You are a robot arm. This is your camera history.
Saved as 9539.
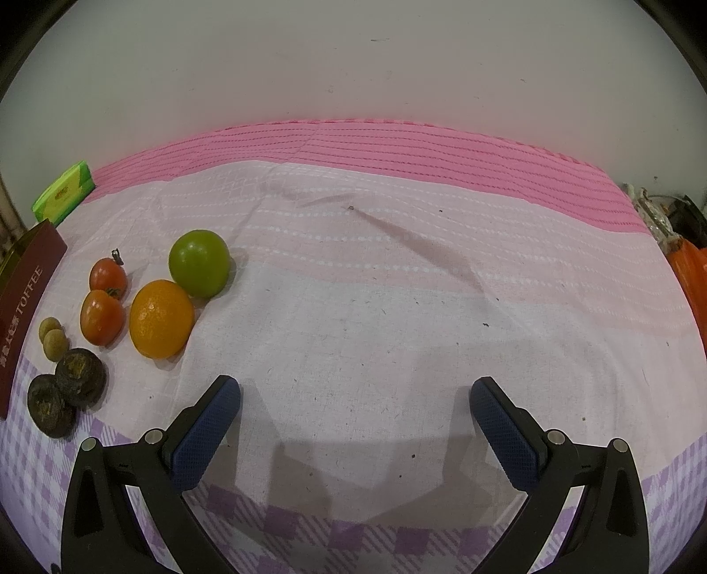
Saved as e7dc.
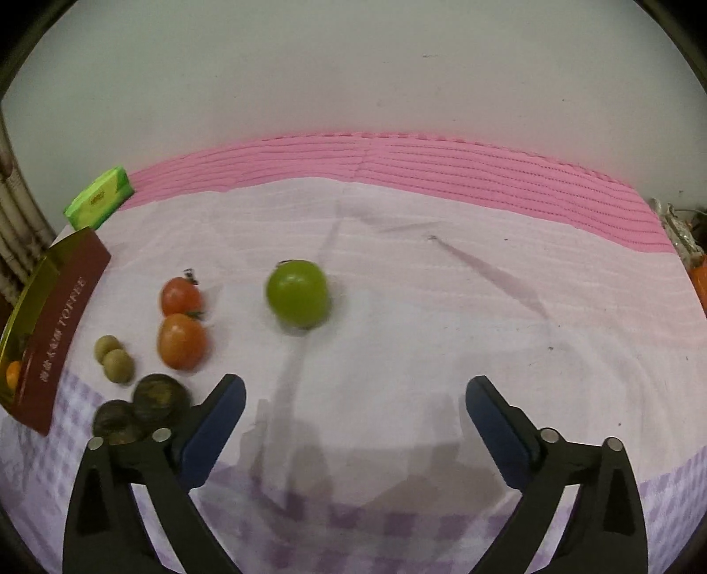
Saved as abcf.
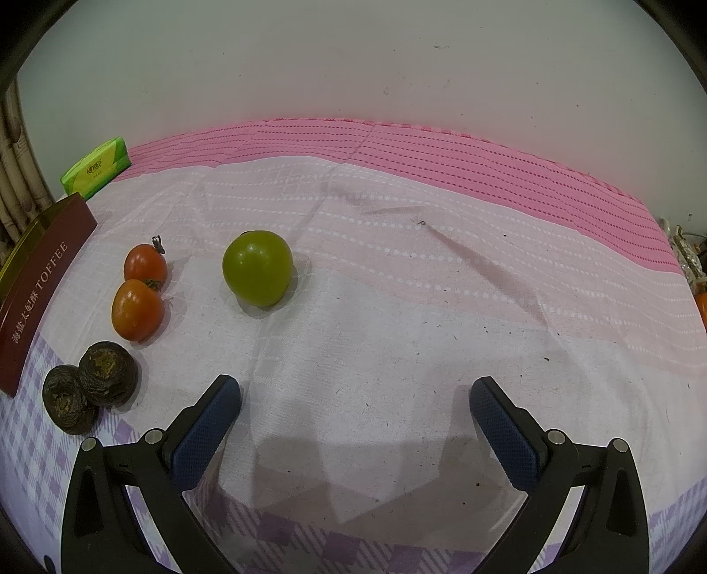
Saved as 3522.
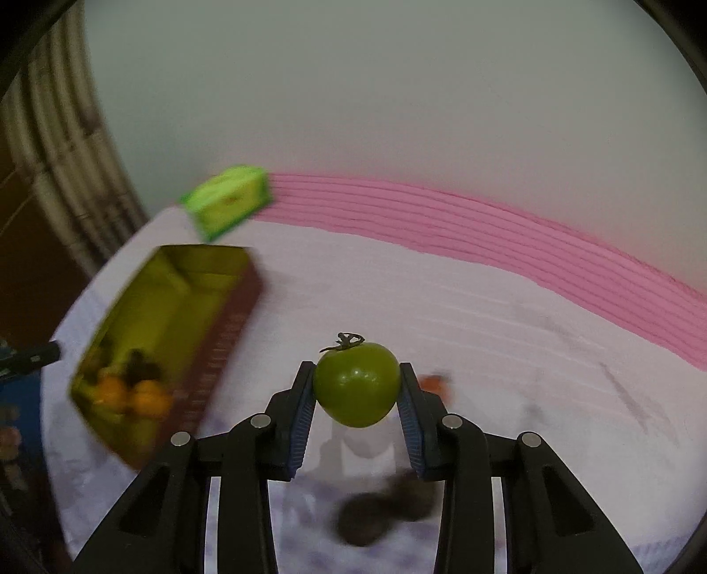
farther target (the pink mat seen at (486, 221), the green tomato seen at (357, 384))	The pink mat.
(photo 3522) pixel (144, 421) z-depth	188mm.
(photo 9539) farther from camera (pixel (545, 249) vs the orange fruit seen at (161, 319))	Pixel (545, 249).
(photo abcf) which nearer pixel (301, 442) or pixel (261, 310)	Pixel (301, 442).
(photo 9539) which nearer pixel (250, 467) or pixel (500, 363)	Pixel (250, 467).
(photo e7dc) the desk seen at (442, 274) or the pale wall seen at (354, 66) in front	The desk.
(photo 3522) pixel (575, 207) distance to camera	278mm.
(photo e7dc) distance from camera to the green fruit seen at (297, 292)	138mm.
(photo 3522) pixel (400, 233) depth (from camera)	324mm.
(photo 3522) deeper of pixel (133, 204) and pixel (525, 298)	Pixel (133, 204).
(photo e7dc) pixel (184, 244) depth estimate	218mm.
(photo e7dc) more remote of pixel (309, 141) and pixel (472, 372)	Pixel (309, 141).
